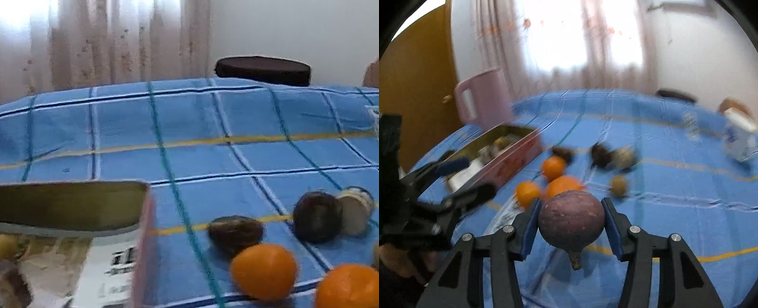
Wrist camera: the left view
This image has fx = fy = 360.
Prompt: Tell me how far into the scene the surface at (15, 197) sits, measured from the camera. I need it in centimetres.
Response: 25.1 cm

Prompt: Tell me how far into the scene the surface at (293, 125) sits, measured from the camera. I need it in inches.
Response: 17.3 in

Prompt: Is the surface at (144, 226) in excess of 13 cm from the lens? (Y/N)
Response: Y

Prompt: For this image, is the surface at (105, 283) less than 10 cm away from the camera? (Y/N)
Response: N

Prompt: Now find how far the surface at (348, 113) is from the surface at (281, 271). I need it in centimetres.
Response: 33.4 cm

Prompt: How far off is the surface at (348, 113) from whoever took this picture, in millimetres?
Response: 450 mm

